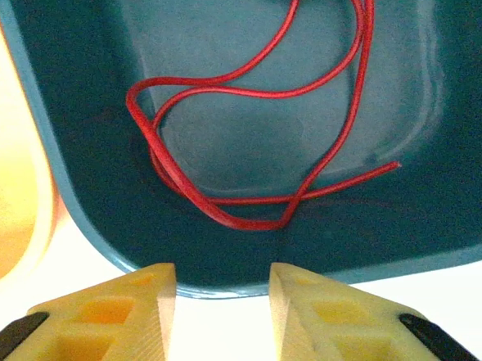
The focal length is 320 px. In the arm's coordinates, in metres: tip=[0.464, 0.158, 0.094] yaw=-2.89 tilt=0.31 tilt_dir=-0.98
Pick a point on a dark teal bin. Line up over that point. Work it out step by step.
Dark teal bin: at (90, 31)
Spot straight below the gripper: (234, 223)
Gap right in the picture ≈ -0.061 m
Gap up in the picture ≈ 0.080 m
Picture right, in the arm's axes = (cos(yaw), sin(yaw)) = (cos(-2.89), sin(-2.89)) = (-0.969, -0.249)
Picture up, in the arm's axes = (-sin(yaw), cos(yaw)) = (0.249, -0.969)
Move = gap right · picture right + gap up · picture up = -0.061 · (-0.969, -0.249) + 0.080 · (0.249, -0.969) = (0.079, -0.062) m
New position = tip + move = (0.464, 0.158) + (0.079, -0.062) = (0.543, 0.096) m
Length of the move = √(0.079² + (-0.062)²) = 0.100 m
Lined up before the move (within 0.02 m)? 0.100 ≥ 0.02, so no
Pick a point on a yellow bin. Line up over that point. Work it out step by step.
Yellow bin: at (8, 197)
Spot straight below the gripper: (234, 223)
Gap right in the picture ≈ -0.130 m
Gap up in the picture ≈ -0.002 m
Picture right, in the arm's axes = (cos(yaw), sin(yaw)) = (cos(-2.89), sin(-2.89)) = (-0.969, -0.249)
Picture up, in the arm's axes = (-sin(yaw), cos(yaw)) = (0.249, -0.969)
Move = gap right · picture right + gap up · picture up = -0.130 · (-0.969, -0.249) + (-0.002) · (0.249, -0.969) = (0.125, 0.034) m
New position = tip + move = (0.464, 0.158) + (0.125, 0.034) = (0.589, 0.192) m
Length of the move = √(0.125² + 0.034²) = 0.130 m
Lined up before the move (within 0.02 m)? 0.130 ≥ 0.02, so no
